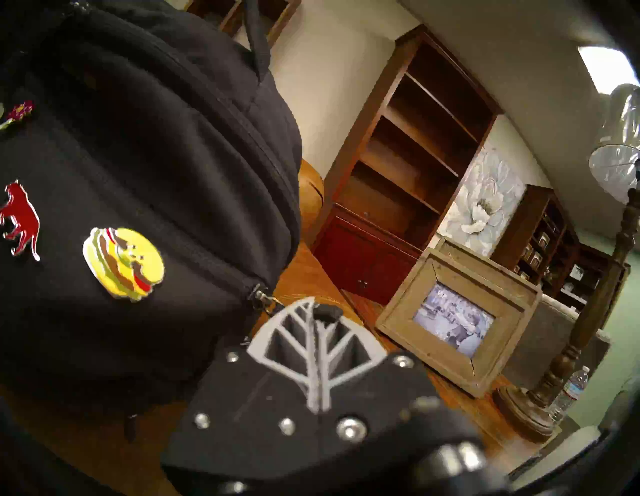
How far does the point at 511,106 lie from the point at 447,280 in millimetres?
2455

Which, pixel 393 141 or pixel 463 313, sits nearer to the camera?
pixel 463 313

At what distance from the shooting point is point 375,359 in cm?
7.9

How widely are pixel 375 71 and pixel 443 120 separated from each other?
0.633 meters

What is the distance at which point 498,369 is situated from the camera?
48.8 cm

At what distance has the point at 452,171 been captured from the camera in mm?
1762

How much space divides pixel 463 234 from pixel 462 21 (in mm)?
1835

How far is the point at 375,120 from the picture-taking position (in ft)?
4.814

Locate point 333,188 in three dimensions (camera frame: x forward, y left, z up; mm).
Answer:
(1583, -115, 356)

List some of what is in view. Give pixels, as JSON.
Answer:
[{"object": "burger pin", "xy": [123, 263]}]

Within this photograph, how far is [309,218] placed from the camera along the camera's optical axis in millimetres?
807

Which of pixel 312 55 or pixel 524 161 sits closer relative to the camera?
pixel 312 55

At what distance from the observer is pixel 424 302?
1.934 feet

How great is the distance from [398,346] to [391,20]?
7.172ft

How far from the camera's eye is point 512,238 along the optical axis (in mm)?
2382

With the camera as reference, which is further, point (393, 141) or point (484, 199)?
point (484, 199)

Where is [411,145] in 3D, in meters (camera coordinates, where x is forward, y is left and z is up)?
(1.717, -0.693, 0.714)

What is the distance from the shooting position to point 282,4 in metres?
1.189
